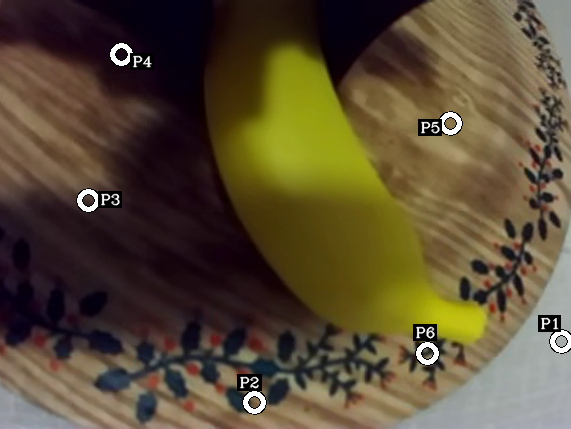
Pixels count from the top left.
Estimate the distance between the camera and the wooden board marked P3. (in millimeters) 116
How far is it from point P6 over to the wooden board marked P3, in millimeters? 116
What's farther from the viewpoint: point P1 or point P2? point P1
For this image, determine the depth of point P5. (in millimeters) 170
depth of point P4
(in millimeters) 132
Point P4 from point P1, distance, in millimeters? 219
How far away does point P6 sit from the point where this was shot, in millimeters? 136
